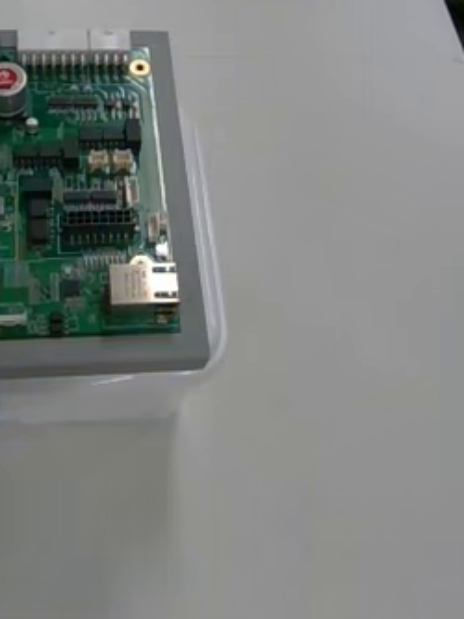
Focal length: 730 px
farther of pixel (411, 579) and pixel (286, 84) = pixel (286, 84)
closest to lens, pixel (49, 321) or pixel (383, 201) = pixel (49, 321)
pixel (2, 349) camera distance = 10 inches
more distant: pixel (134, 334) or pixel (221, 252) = pixel (221, 252)
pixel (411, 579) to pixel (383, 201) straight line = 9 inches
